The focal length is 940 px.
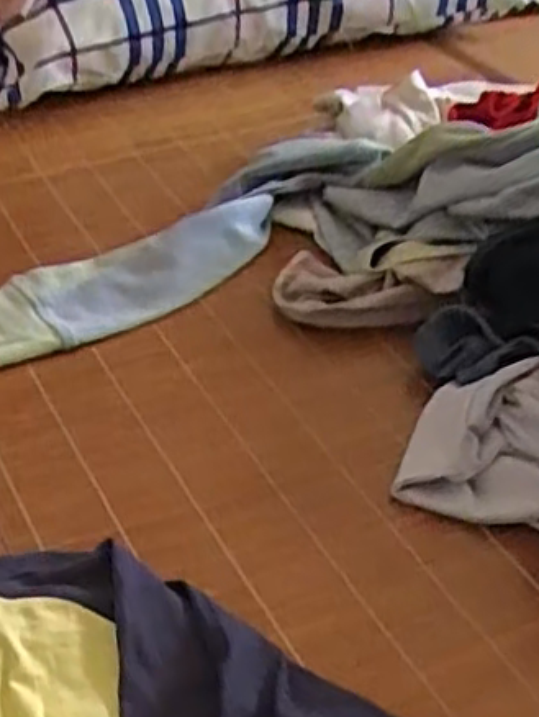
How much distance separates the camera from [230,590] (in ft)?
1.774

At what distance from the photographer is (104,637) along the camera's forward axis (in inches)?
19.56

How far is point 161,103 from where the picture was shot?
1.075m

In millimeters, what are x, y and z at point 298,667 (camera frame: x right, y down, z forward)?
(16, 164, 481)

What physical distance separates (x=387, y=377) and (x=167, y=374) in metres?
0.162

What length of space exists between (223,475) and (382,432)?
0.114m

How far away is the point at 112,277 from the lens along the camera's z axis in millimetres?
778

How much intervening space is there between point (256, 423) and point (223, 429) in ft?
0.077

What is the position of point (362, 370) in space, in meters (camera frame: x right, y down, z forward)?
(0.068, 0.012, 0.702)

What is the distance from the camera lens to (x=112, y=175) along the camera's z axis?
0.977 metres

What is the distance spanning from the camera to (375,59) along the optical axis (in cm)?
118.8

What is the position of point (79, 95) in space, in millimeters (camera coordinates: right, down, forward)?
(-200, -267, 1052)

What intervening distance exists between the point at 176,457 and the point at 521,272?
26.5cm

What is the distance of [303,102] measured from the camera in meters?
1.068

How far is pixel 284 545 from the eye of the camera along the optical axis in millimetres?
570

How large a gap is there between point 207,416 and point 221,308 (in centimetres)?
13.2

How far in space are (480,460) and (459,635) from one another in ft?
0.398

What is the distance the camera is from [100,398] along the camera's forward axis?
0.686 m
